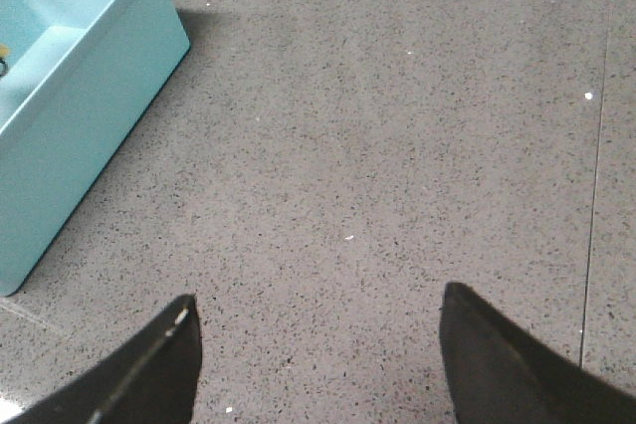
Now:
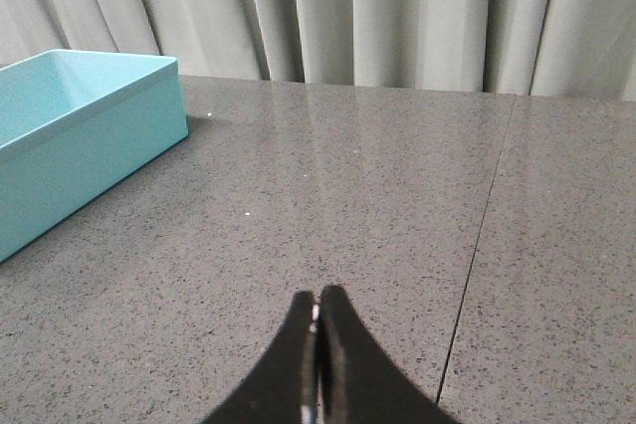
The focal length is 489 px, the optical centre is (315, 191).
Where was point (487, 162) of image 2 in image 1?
[591, 55]
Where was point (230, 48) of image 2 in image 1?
out of view
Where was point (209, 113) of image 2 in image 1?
[207, 3]
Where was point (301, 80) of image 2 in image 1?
out of view
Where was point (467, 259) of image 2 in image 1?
[584, 228]
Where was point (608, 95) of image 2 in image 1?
out of view
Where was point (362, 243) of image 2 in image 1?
[444, 211]
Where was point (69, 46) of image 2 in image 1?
out of view
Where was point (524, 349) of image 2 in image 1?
out of view
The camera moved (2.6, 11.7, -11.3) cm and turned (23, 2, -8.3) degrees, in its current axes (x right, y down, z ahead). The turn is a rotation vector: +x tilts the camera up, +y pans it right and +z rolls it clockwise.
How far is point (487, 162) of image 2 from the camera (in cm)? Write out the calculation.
In image 1: (591, 55)
Lens distortion: small
Without the rotation = (591, 55) rotated by (-23, -2, 8.3) degrees = (568, 294)
Shift in y = 294 - 162 = 132 px
Pixels from centre = 294 - 191 = 103 px
Depth = (focal length * move down - pixels from centre * move ahead) / shift = (489 * 11.7 - 103 * (-11.3)) / 132 = (5721.3 - (-1163.9)) / 132 = 6885.2 / 132 = 52.2 cm
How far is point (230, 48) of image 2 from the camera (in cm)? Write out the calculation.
In image 1: out of view, so can't triangulate
Depth by eye ~ 80.5 cm
